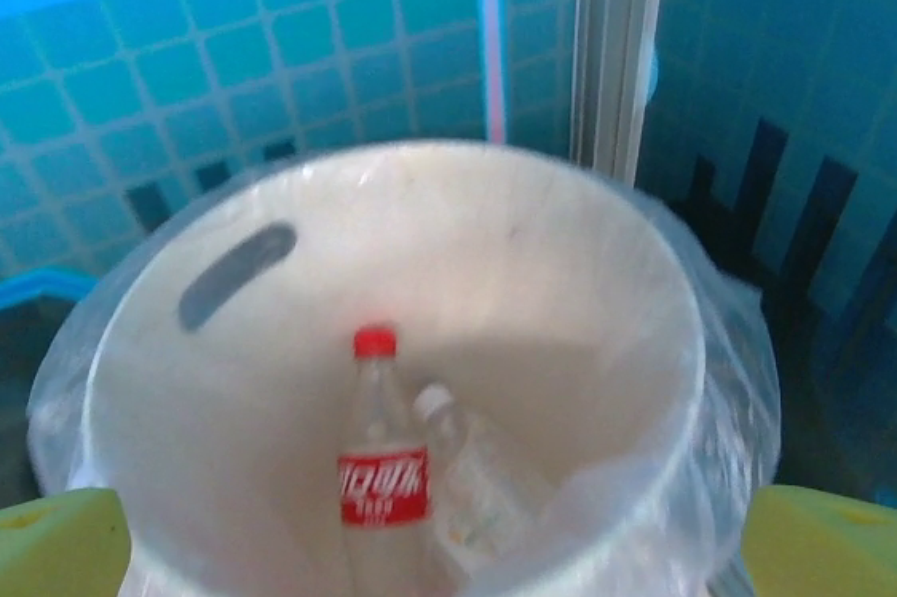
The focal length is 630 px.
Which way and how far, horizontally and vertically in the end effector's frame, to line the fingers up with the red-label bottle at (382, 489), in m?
0.029 to the left, 0.216 down

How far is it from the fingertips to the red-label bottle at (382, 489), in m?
0.316

